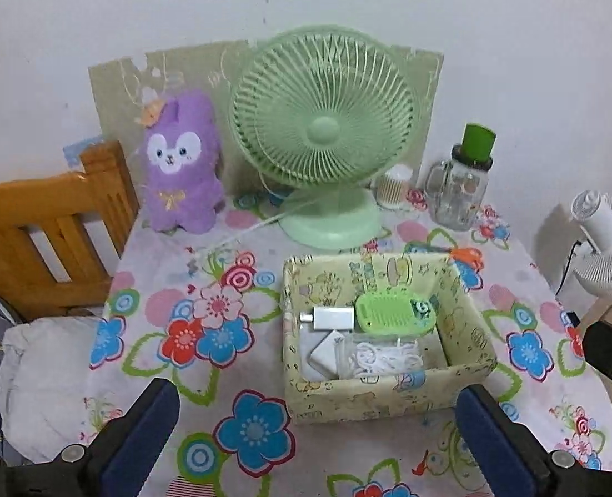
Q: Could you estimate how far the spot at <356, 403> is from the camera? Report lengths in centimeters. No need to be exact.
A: Its depth is about 28 centimeters.
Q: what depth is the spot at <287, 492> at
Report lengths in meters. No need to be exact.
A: Depth: 0.27 meters.
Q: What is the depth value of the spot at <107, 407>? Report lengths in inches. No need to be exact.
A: Somewhere near 13 inches.
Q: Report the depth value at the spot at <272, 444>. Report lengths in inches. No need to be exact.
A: It's 12 inches away.
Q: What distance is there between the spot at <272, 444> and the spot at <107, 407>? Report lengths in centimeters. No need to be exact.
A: Around 20 centimeters, point to point.
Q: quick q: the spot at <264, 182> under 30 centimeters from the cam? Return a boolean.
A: False
